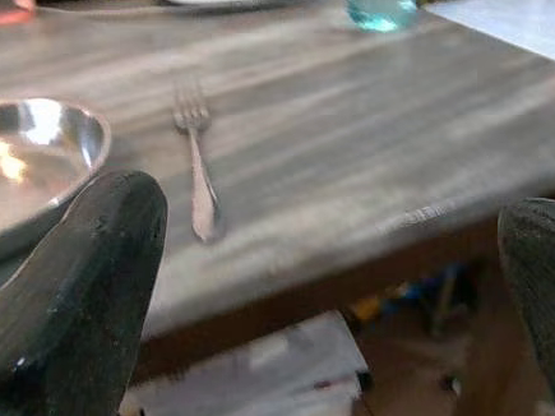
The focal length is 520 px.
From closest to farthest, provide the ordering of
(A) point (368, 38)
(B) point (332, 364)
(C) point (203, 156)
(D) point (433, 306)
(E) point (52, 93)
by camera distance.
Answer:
1. (C) point (203, 156)
2. (E) point (52, 93)
3. (A) point (368, 38)
4. (B) point (332, 364)
5. (D) point (433, 306)

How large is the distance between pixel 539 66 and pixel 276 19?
0.916ft

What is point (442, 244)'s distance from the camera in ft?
0.993

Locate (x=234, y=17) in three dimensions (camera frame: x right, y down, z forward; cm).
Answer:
(-5.0, -21.8, 58.1)

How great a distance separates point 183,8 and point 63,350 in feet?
1.969

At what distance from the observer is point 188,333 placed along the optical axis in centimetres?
25.8

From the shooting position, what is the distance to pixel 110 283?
0.074 metres

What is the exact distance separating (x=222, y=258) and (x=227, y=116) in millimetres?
151

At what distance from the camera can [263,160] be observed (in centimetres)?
33.3

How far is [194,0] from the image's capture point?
1.859ft

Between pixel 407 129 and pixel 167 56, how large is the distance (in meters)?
0.257

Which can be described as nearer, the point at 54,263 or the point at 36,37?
the point at 54,263

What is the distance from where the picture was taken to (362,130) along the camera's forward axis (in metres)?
0.355

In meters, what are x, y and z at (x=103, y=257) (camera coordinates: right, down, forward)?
(-0.024, 0.007, 0.073)

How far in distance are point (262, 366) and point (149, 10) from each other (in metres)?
0.504

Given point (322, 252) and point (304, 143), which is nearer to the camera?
point (322, 252)

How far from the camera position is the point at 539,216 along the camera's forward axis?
0.293 ft

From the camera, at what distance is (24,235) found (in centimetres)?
25.4

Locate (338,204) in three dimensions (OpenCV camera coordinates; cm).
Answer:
(3.4, -0.2, 29.1)

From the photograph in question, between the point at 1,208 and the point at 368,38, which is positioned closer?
the point at 1,208

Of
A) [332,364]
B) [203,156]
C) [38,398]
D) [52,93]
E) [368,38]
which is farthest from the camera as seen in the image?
[332,364]

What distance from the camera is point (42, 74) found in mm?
476

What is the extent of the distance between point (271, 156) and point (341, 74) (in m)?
0.139
